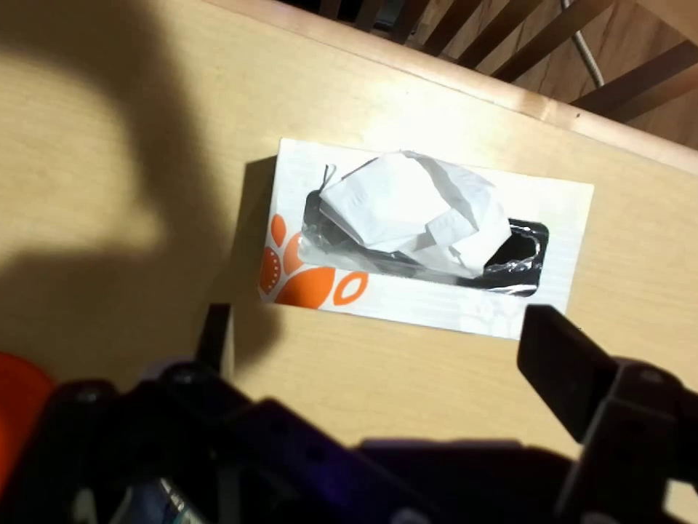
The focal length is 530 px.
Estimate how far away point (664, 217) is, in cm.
49.7
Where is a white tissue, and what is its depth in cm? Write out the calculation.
Pixel: (411, 204)
Edge pixels: (402, 253), (433, 159)
Size in pixels = √((433 − 402)² + (253 − 159)²) = 99 px
Physical size ≈ 6.5 cm
Depth = focal length × physical size ÷ size in pixels = 530 × 6.5 ÷ 99 = 34.8 cm
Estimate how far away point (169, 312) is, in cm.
51.9
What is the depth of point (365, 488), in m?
0.075
